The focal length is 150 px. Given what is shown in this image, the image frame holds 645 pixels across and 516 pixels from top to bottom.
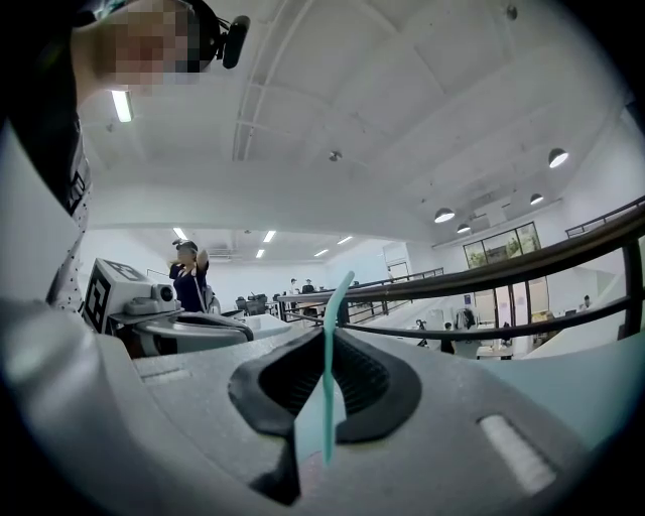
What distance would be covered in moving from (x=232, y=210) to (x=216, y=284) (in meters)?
5.028

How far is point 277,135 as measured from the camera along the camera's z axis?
90.12 inches

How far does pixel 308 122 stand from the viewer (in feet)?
7.131

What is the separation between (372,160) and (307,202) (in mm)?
1950

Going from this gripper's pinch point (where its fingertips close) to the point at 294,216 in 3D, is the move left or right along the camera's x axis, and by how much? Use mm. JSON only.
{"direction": "left", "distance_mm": 583}

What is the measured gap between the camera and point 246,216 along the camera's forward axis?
7.949 ft

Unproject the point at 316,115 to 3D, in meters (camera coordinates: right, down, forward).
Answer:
(-0.139, -2.395, 2.066)

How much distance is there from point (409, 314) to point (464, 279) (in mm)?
3766

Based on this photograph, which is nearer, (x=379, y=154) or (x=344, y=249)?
(x=379, y=154)

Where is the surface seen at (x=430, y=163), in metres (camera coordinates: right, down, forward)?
(2.882, -2.488, 3.287)

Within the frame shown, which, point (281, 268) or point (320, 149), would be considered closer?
point (320, 149)

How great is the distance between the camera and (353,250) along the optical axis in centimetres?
664.7

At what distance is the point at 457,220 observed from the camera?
5553mm

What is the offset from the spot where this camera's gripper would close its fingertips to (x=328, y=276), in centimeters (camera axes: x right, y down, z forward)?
(14.9, 97.4, 701.7)

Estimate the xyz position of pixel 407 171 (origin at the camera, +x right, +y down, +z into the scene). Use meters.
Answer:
(2.299, -2.317, 3.628)

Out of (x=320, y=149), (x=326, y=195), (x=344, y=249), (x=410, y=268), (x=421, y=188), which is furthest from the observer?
(x=344, y=249)

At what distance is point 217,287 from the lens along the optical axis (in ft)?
18.668

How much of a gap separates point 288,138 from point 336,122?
927mm

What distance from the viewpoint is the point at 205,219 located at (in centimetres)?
206.2

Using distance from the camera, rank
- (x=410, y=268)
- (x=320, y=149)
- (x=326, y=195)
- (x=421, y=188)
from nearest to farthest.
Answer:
(x=320, y=149)
(x=326, y=195)
(x=421, y=188)
(x=410, y=268)

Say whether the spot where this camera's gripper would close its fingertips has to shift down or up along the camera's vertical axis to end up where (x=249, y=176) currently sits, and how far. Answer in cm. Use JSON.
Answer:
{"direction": "up", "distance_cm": 151.6}

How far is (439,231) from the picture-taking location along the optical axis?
19.857ft

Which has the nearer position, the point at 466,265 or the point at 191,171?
the point at 191,171

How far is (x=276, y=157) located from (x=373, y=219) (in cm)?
284.6

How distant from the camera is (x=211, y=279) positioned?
18.419 feet

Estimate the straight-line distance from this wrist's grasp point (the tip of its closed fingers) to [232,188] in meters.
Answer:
3.014

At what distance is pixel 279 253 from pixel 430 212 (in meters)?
6.654
